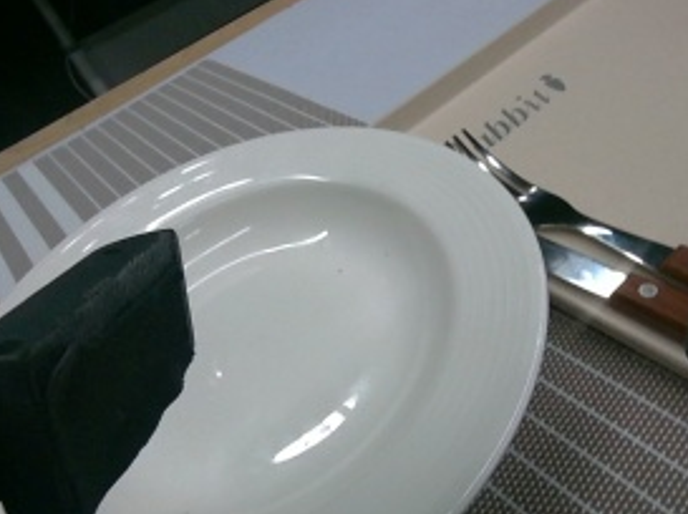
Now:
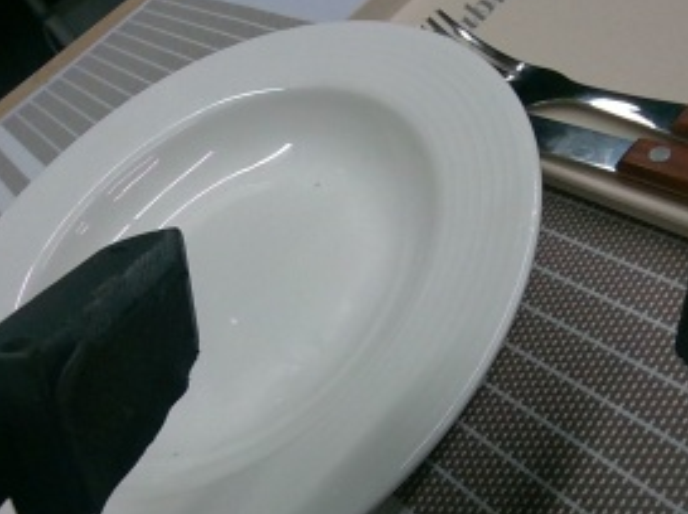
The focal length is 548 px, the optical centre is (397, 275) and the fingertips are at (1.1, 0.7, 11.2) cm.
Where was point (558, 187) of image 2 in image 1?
[563, 309]
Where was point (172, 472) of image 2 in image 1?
out of view
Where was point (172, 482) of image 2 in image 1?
out of view
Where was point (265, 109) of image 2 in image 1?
[301, 196]
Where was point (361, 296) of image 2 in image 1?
[378, 383]
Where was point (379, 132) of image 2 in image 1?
[403, 234]
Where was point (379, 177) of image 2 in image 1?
[400, 274]
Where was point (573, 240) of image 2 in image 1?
[576, 360]
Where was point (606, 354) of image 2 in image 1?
[601, 471]
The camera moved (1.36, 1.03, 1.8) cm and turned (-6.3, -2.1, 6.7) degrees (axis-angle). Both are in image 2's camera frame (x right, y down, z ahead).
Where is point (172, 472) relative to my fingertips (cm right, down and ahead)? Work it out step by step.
In image 1: out of view, so can't triangulate
Estimated depth ≈ 14.3 cm
Right of the camera = (x - centre x) * depth / focal length = (172 - 397) * 14.3 / 548 = -5.9 cm
Down from the camera = (y - centre y) * depth / focal length = (472 - 275) * 14.3 / 548 = 5.1 cm
Offset = (right, down, depth) - fingertips = (-5.9, 5.1, 14.3) - (1.1, 0.7, 11.2) = (-7.0, 4.4, 3.1) cm
Would closing now pinch that exact spot? no
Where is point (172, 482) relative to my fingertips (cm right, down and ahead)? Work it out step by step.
In image 1: out of view, so can't triangulate
Estimated depth ≈ 13.7 cm
Right of the camera = (x - centre x) * depth / focal length = (172 - 397) * 13.7 / 548 = -5.6 cm
Down from the camera = (y - centre y) * depth / focal length = (482 - 275) * 13.7 / 548 = 5.2 cm
Offset = (right, down, depth) - fingertips = (-5.6, 5.2, 13.7) - (1.1, 0.7, 11.2) = (-6.7, 4.5, 2.5) cm
Would closing now pinch that exact spot? no
